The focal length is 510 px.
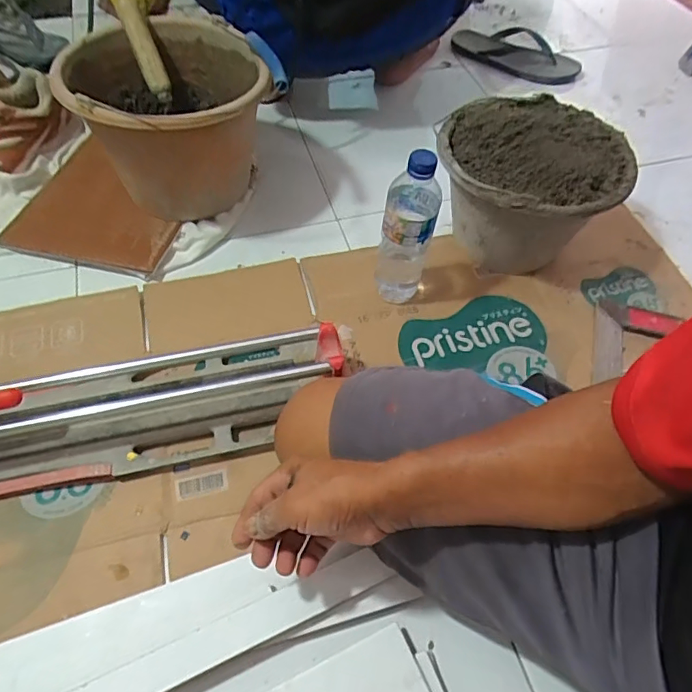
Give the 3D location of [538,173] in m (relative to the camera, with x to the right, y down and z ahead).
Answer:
(0.239, -0.214, 0.639)

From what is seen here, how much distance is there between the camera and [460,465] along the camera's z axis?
37.4 centimetres

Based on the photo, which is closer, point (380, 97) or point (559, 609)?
point (559, 609)

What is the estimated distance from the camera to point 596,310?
74.4 cm

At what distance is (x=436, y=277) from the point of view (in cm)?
76.6

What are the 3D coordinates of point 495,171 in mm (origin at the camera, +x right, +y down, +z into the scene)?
(196, -229, 676)

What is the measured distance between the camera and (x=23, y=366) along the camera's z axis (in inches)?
26.25

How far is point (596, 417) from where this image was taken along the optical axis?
1.159 feet

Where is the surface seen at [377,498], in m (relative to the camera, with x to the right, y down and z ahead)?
(0.023, 0.113, 0.380)

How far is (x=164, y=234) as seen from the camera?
2.592ft

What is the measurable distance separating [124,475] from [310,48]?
2.577 ft

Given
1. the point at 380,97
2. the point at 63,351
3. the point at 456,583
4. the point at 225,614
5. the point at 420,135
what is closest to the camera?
the point at 456,583

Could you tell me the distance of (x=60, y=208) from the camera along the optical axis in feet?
2.93

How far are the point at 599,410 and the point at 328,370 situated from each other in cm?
29.8

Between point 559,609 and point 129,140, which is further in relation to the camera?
point 129,140

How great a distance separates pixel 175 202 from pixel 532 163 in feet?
1.67

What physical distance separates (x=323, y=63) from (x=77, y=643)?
3.241 feet

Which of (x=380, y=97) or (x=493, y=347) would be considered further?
(x=380, y=97)

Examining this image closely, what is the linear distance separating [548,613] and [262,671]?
10.54 inches

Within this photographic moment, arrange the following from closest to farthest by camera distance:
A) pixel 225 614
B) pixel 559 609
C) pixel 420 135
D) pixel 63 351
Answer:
1. pixel 559 609
2. pixel 225 614
3. pixel 63 351
4. pixel 420 135

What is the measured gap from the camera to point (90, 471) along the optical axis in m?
0.56

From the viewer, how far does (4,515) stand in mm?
551

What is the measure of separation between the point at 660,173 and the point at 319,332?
757 millimetres
